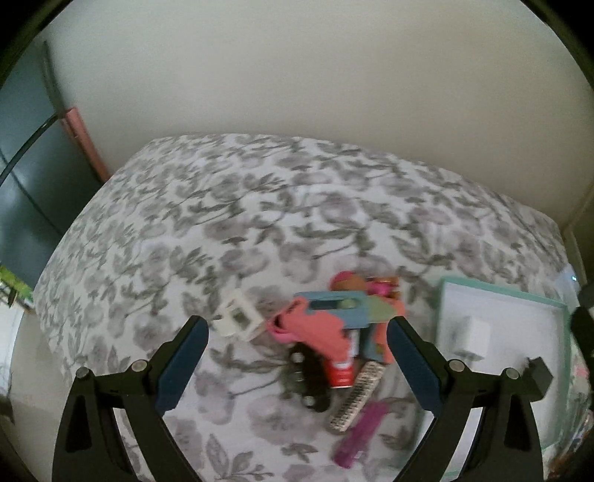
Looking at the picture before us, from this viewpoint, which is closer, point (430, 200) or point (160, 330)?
point (160, 330)

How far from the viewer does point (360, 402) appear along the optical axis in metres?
0.183

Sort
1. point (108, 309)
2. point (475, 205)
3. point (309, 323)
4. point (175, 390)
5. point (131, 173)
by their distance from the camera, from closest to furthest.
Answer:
point (175, 390) < point (309, 323) < point (108, 309) < point (475, 205) < point (131, 173)

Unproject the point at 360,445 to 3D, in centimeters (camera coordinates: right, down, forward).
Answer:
(6.4, 19.0, 16.1)

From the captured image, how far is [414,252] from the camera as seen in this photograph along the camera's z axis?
0.282 metres

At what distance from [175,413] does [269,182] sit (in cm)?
38.5

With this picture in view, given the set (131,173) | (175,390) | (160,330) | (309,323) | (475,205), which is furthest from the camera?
(131,173)

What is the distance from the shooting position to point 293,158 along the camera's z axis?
0.422 metres

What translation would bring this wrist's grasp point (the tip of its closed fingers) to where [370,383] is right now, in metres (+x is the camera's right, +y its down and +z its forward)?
(0.073, 0.093, 0.061)

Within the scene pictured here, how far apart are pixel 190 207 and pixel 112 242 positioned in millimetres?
199

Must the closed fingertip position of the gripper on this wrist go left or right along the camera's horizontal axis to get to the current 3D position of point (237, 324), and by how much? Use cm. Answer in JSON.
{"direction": "left", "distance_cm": 6.7}

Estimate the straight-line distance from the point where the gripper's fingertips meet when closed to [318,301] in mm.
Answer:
81

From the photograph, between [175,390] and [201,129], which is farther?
[201,129]

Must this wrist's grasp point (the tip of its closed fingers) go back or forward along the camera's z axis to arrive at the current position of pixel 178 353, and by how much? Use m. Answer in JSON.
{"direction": "back", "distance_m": 0.056}

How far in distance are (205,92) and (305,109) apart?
297 mm

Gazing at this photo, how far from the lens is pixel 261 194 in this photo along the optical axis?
0.370m

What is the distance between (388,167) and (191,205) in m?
0.375

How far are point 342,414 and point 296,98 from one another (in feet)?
1.854

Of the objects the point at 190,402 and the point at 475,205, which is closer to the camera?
the point at 190,402

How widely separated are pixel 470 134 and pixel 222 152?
554mm

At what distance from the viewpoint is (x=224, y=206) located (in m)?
0.368

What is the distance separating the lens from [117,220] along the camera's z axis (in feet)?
1.303

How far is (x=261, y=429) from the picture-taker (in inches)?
7.28

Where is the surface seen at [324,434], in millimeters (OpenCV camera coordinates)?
(29, 182, 177)

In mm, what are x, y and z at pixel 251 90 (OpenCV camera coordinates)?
(-107, -396, 439)

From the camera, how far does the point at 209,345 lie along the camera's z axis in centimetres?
24.2

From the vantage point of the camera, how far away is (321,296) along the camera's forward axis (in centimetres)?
21.1
